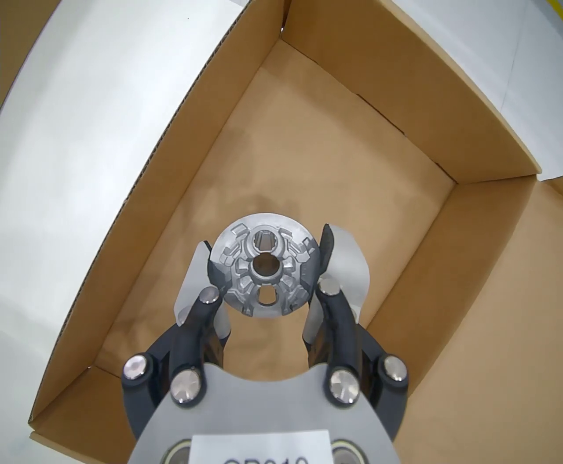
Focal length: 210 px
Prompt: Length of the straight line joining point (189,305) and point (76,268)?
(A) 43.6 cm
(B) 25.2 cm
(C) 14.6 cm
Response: C

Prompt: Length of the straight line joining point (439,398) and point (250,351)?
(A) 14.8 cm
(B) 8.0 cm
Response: A

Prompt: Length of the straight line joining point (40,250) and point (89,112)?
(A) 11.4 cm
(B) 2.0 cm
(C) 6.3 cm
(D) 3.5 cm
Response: A

